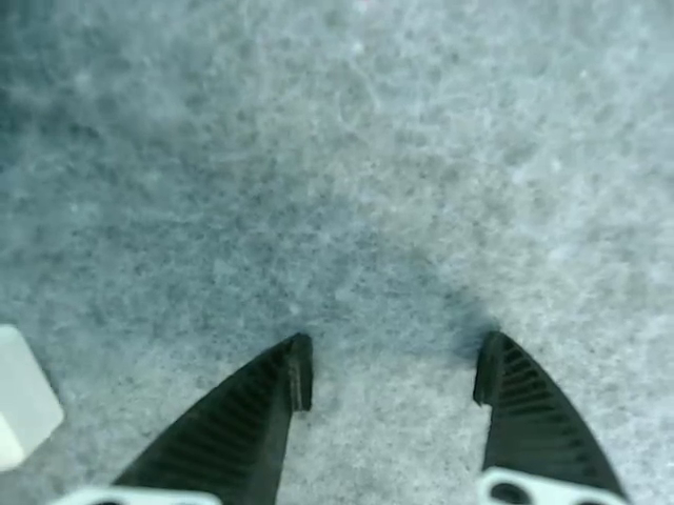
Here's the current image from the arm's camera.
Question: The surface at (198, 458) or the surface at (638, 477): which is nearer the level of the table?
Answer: The surface at (638, 477)

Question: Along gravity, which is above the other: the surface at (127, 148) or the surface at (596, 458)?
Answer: The surface at (596, 458)

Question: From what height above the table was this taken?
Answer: 10.4cm

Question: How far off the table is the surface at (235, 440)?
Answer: 3.2cm

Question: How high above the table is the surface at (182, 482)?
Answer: 4.2cm

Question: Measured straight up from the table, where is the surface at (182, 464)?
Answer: 3.9cm

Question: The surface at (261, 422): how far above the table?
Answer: 2.7cm

